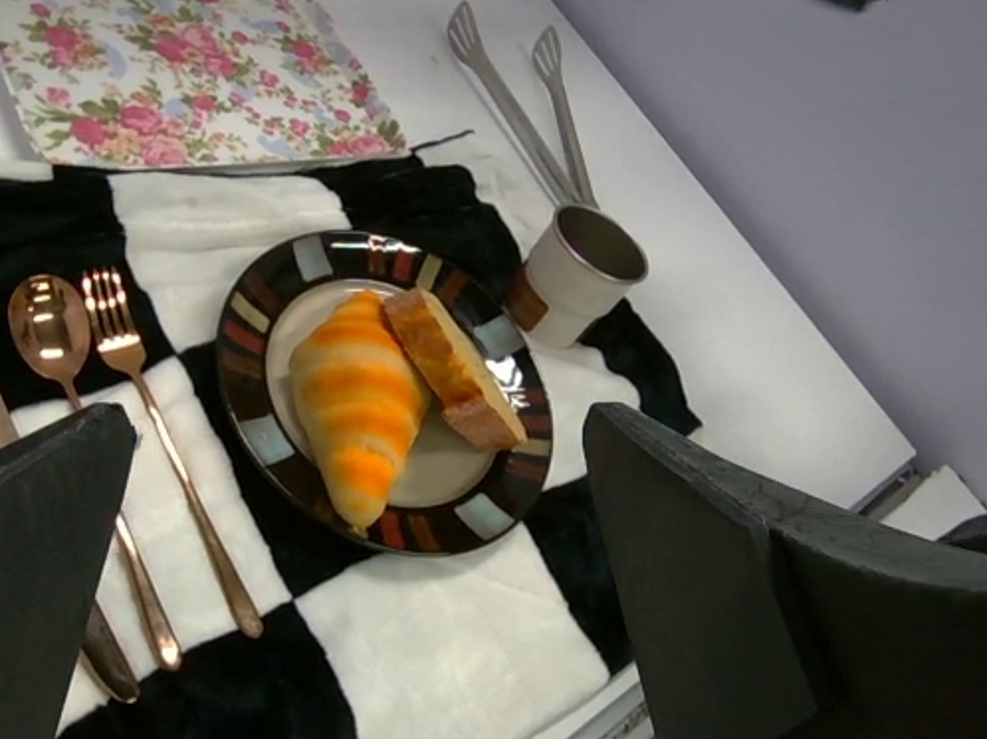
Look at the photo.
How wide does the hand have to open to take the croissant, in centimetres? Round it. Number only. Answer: 7
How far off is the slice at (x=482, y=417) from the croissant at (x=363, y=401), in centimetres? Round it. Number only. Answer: 7
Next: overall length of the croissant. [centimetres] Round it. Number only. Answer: 10
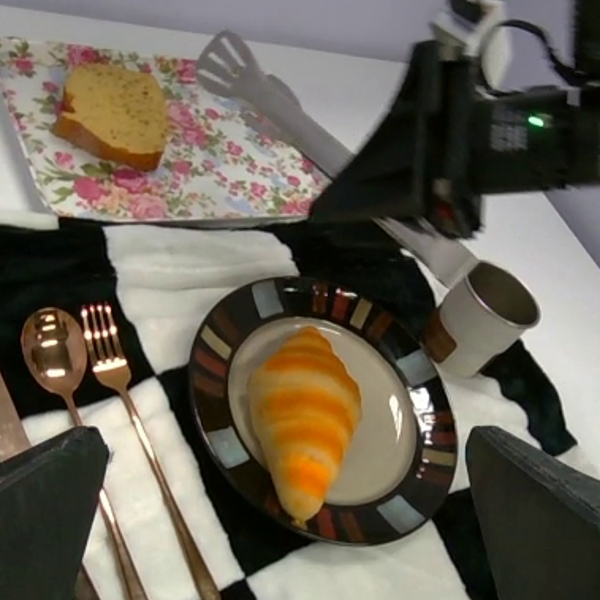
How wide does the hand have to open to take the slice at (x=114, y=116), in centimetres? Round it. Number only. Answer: 8
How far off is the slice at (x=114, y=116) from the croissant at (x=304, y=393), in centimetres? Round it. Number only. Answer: 30
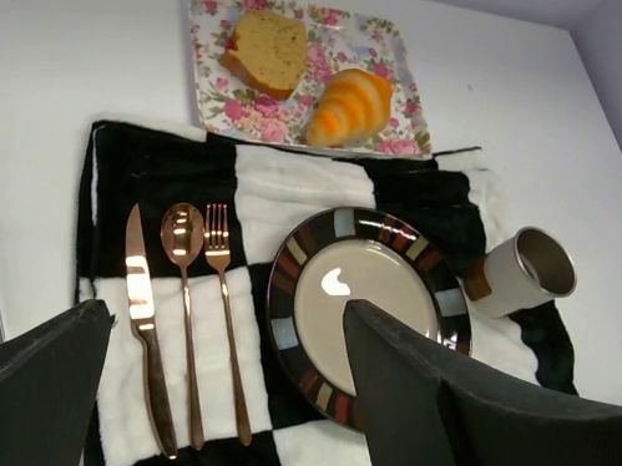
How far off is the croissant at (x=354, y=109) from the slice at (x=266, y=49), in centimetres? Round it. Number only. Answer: 12
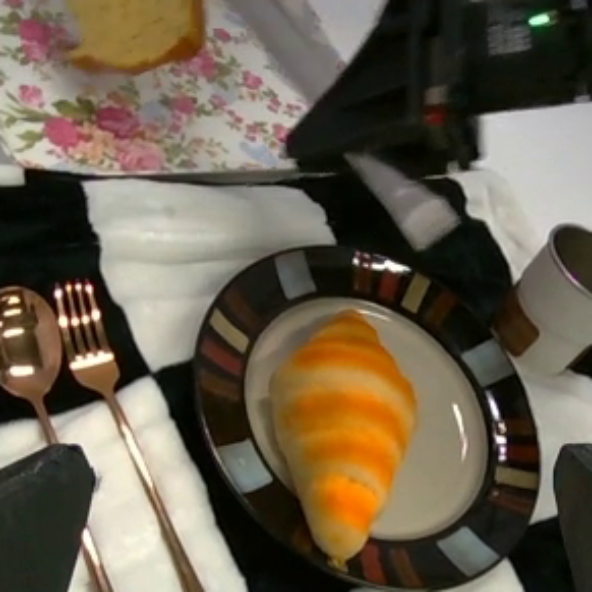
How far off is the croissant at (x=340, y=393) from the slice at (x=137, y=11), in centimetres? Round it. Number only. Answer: 27
